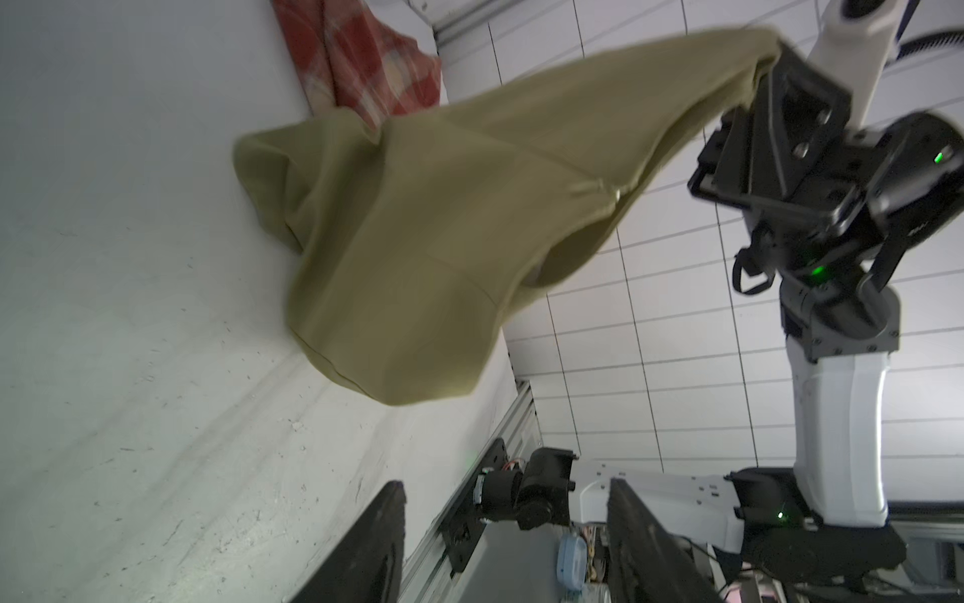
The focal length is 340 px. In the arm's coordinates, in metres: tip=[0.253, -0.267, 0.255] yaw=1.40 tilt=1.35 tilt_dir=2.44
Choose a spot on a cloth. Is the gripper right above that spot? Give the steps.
Cloth: pixel (363, 68)
Where the gripper would land: (84, 505)
Error right in the picture ~ 0.027 m
Error up in the picture ~ 0.406 m
Picture right, in the arm's axes = (cos(yaw), sin(yaw)) = (cos(1.40), sin(1.40)) = (0.170, 0.985)
Picture up, in the arm's axes = (-sin(yaw), cos(yaw)) = (-0.985, 0.170)
Move = error right * picture right + error up * picture up = 0.027 * (0.170, 0.985) + 0.406 * (-0.985, 0.170) = (-0.395, 0.096) m
Target = tip + move = (0.253, -0.267) + (-0.395, 0.096) = (-0.142, -0.171) m
Length of the move = sqrt((-0.395)**2 + 0.096**2) = 0.406 m
Lined up (within 0.02 m)? 0.406 >= 0.02, so no
